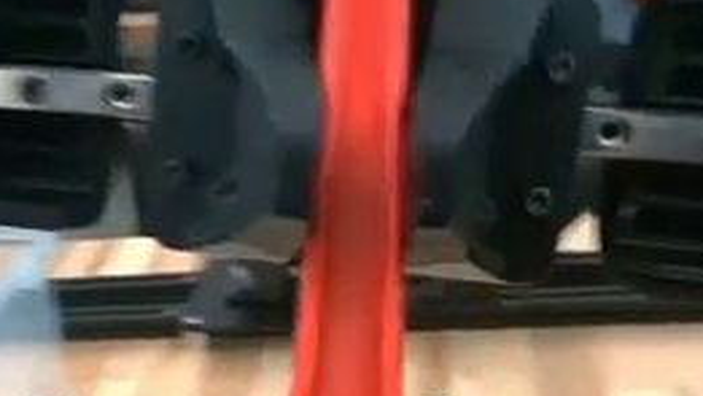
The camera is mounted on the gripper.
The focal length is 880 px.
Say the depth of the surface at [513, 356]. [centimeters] 59.9 centimeters.
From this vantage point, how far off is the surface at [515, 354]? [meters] 0.602 meters.
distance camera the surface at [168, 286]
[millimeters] 703 millimeters.
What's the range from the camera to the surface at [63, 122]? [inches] 7.1 inches.
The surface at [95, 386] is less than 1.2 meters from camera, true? Yes.
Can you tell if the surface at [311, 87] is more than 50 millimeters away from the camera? Yes.
